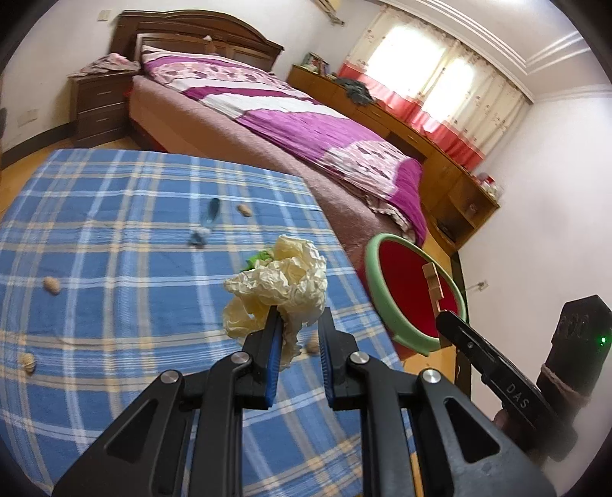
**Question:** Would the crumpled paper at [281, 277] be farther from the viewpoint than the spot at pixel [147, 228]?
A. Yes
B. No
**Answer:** B. No

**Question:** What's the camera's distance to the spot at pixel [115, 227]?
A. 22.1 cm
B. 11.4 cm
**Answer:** A. 22.1 cm

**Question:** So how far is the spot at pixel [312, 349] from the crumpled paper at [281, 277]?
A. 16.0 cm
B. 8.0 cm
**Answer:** A. 16.0 cm

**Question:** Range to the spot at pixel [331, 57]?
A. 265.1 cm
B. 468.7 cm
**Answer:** A. 265.1 cm

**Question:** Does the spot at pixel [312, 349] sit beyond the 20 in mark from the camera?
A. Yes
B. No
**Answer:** B. No

